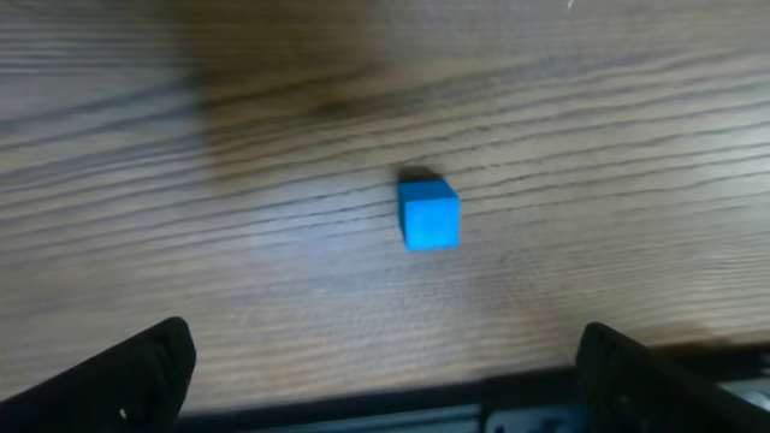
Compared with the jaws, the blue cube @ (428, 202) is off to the right.
